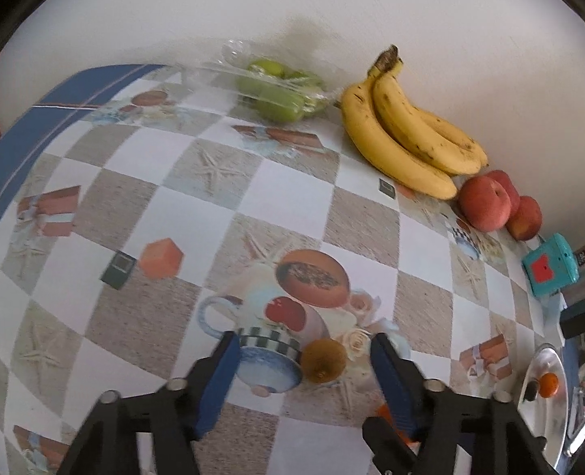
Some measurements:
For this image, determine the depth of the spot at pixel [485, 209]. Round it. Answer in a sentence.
I'd say 9in.
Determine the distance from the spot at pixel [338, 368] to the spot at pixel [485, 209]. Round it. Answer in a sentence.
I'd say 10in.
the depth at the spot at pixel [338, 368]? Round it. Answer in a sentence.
I'd estimate 5in.
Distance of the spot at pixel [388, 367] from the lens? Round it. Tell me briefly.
Maybe 3in.
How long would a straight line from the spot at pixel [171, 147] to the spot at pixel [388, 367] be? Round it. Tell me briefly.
Approximately 9in.
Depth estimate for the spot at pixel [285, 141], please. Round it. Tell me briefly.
Roughly 9in.
